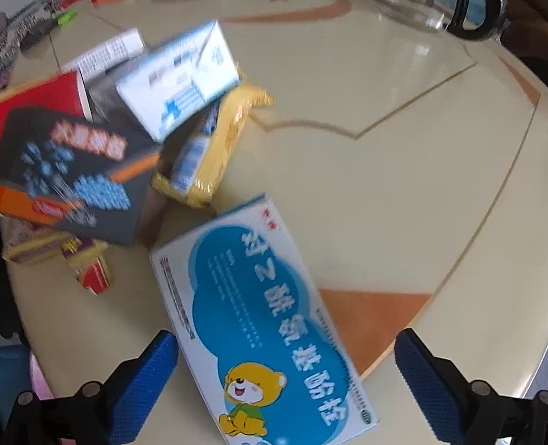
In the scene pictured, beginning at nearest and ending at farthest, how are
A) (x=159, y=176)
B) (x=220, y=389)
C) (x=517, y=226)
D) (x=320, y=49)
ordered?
(x=220, y=389)
(x=159, y=176)
(x=517, y=226)
(x=320, y=49)

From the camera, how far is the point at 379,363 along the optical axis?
11.3 centimetres

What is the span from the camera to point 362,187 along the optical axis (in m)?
0.152

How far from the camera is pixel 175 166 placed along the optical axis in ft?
0.418

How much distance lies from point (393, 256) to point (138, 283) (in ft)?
0.450

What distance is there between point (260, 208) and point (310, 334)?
5.7 cm

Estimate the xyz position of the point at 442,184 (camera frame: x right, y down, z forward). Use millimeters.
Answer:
(111, -29, 155)

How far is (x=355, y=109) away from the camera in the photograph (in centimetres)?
17.9

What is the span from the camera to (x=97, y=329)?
11.9 cm

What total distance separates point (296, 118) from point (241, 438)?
183mm

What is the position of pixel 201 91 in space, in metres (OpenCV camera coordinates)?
(-0.039, -0.071, 0.131)

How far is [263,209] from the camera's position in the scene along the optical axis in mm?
120

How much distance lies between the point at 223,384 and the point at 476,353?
14.0 cm

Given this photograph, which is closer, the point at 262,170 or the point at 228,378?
the point at 228,378

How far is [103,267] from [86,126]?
0.248 feet

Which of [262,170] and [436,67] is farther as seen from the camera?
[436,67]

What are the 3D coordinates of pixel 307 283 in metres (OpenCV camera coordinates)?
(0.014, 0.025, 0.107)

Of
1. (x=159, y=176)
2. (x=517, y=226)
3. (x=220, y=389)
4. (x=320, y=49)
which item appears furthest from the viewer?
(x=320, y=49)

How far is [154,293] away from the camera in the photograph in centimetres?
12.8

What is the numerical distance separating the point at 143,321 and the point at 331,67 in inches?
9.04

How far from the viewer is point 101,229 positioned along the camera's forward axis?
10.1 cm

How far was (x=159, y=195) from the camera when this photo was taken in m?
0.148

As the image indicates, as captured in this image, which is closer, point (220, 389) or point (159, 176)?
point (220, 389)
